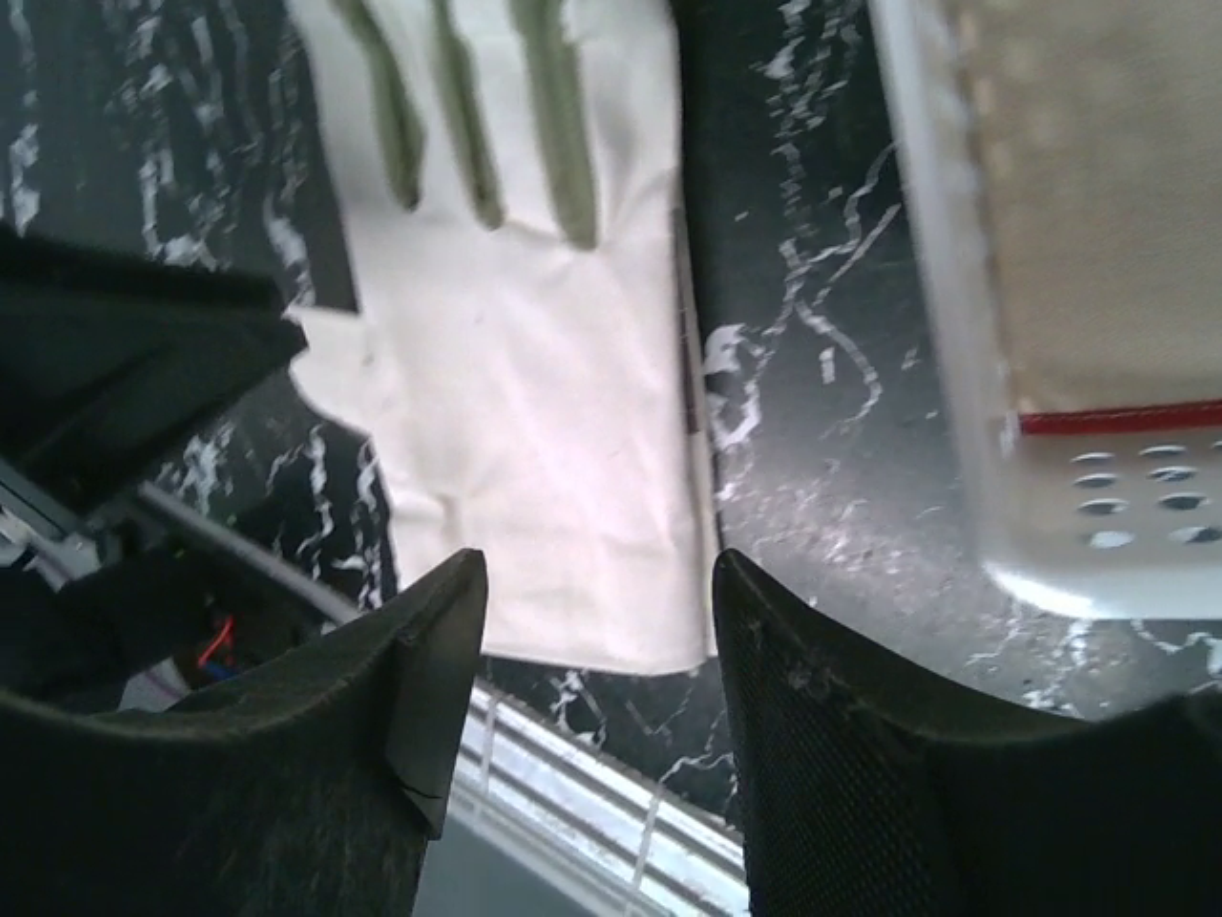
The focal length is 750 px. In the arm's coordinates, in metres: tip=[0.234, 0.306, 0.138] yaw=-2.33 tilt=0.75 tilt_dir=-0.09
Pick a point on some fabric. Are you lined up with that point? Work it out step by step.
Fabric: at (503, 132)
Spot straight below the gripper: (788, 431)
Offset right in the picture ≈ -0.094 m
Offset up in the picture ≈ 0.095 m
Picture right, in the arm's axes = (cos(yaw), sin(yaw)) = (cos(-2.33), sin(-2.33)) = (-0.688, -0.725)
Picture up, in the arm's axes = (-sin(yaw), cos(yaw)) = (0.725, -0.688)
Move = offset right × picture right + offset up × picture up = -0.094 × (-0.688, -0.725) + 0.095 × (0.725, -0.688) = (0.134, 0.003) m
Goal = tip + move = (0.234, 0.306) + (0.134, 0.003) = (0.368, 0.309) m
Length of the move = √(0.134² + 0.003²) = 0.134 m
Lined up (within 0.02 m)? 0.134 ≥ 0.02, so no
